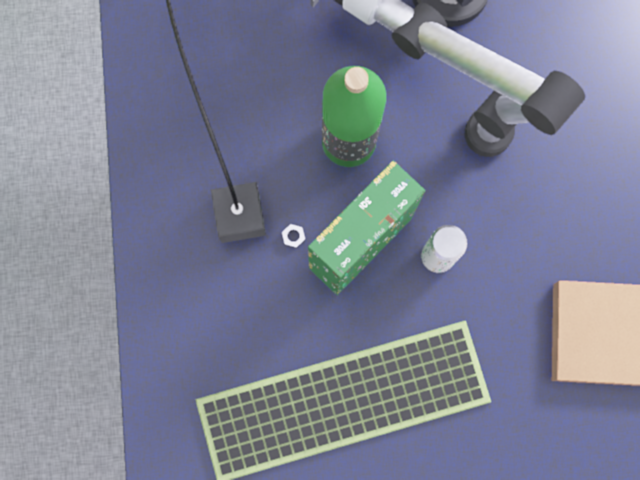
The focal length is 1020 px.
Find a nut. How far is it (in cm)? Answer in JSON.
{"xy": [288, 231], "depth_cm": 159.8}
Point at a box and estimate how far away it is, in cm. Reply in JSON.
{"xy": [364, 227], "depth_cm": 139.6}
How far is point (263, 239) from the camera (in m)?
1.613
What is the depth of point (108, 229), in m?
2.568
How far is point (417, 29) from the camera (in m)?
1.527
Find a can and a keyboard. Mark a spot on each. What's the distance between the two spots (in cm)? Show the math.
Can: pixel (444, 248), depth ≈ 147.6 cm
Keyboard: pixel (342, 401), depth ≈ 155.8 cm
Difference across the image ≈ 27.7 cm
Depth difference = 155.8 − 147.6 = 8.2 cm
Distance = √(difference across the image² + depth difference²) = √(27.7² + 8.2²) = 28.9 cm
